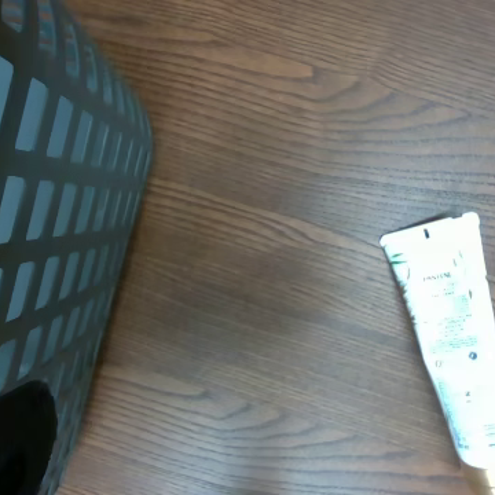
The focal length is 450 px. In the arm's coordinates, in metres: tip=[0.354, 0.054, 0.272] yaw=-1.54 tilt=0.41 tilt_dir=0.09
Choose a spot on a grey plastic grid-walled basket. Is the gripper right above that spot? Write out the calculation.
Grey plastic grid-walled basket: pixel (29, 187)
Spot straight below the gripper: (289, 275)
Offset right in the image ≈ -0.100 m
Offset up in the image ≈ 0.054 m
Image right, in the arm's axes = (cos(yaw), sin(yaw)) = (cos(-1.54), sin(-1.54)) = (0.031, -1.000)
Image up, in the arm's axes = (-sin(yaw), cos(yaw)) = (1.000, 0.031)
Move = offset right × image right + offset up × image up = -0.100 × (0.031, -1.000) + 0.054 × (1.000, 0.031) = (0.051, 0.102) m
New position = tip + move = (0.354, 0.054) + (0.051, 0.102) = (0.405, 0.156) m
Distance to move = √(0.051² + 0.102²) = 0.114 m
Lined up (within 0.02 m)? 0.114 ≥ 0.02, so no
